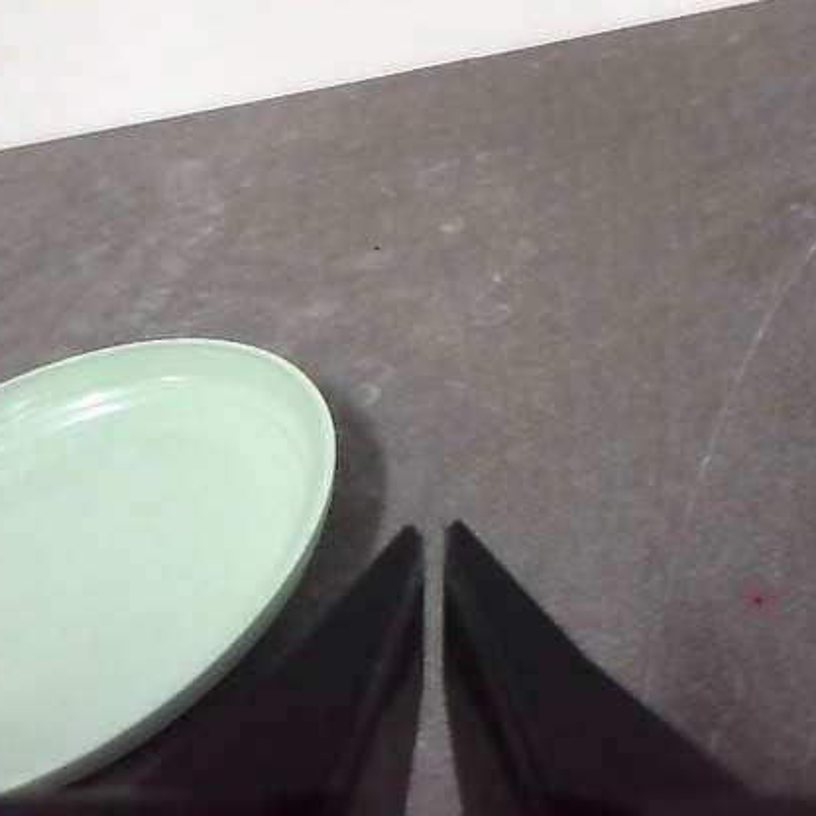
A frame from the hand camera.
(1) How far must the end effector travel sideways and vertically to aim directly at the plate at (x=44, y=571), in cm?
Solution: left by 13.4 cm / down by 11.4 cm
